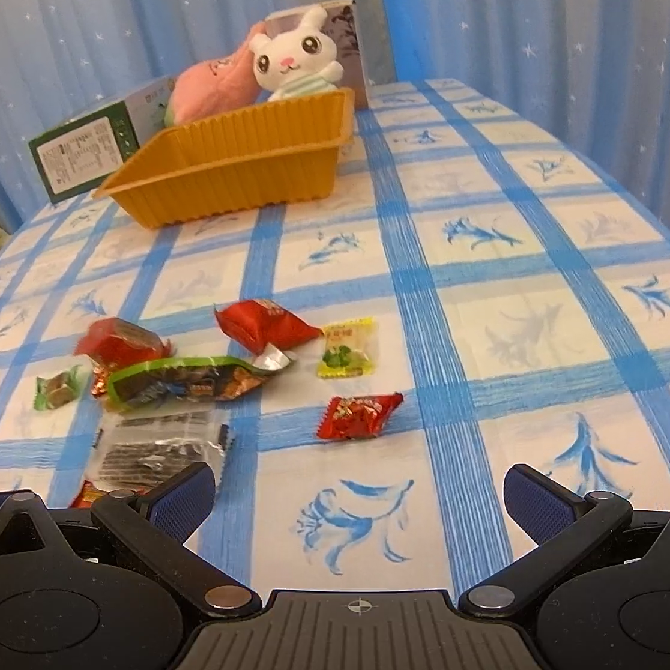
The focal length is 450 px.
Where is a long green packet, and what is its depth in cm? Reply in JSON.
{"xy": [175, 376], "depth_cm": 24.5}
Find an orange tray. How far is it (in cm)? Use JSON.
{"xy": [271, 152], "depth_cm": 36.0}
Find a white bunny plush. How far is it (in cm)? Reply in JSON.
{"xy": [298, 62], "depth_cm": 51.0}
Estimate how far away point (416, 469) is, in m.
0.212
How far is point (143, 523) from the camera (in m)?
0.074
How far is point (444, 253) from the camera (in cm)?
33.2
